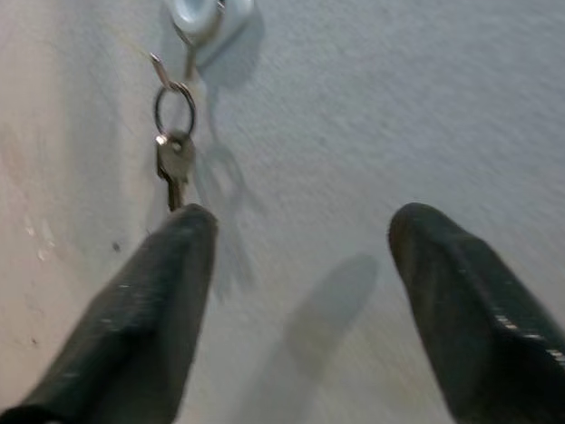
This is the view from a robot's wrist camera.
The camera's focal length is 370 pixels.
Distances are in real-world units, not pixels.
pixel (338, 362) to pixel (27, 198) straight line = 31.1 cm
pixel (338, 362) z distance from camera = 14.3 cm
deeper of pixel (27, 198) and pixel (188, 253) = pixel (27, 198)
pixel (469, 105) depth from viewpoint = 9.6 cm
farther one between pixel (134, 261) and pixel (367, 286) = pixel (367, 286)
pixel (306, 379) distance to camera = 15.7 cm
